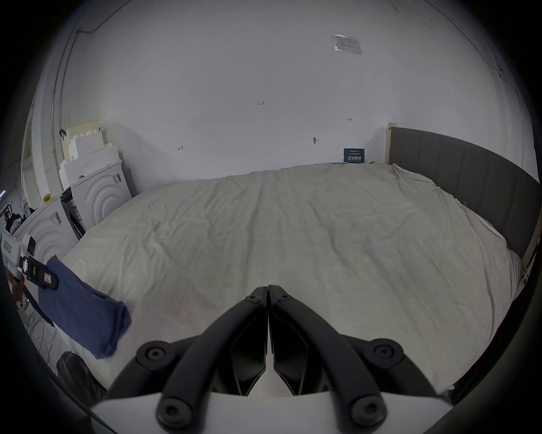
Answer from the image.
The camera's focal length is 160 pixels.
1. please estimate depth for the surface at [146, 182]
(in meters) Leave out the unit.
1.150
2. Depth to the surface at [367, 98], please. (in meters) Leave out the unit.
0.815
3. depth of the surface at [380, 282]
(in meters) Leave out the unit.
0.251
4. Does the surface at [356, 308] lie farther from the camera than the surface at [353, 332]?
yep
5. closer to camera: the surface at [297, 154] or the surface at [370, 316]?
surface at [370, 316]
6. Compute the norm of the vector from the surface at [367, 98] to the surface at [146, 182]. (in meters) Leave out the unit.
1.934
